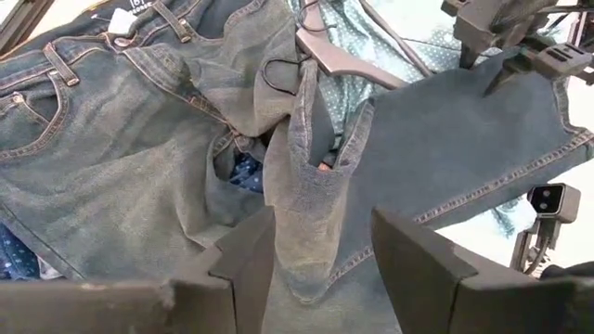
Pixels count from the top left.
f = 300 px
The camera sees the point at <287, 51> at a depth of thirty-eight centimetres.
The segment joining the point at <409, 49> and the point at <287, 51> has a length of nineteen centimetres.
The distance from the point at <446, 211> to the point at <468, 129> is twelve centimetres.
The depth of the point at <468, 129> exceeds that of the point at <544, 66> by eight centimetres.
The estimated depth of the point at <485, 184> from the camera is thirty-nine centimetres.
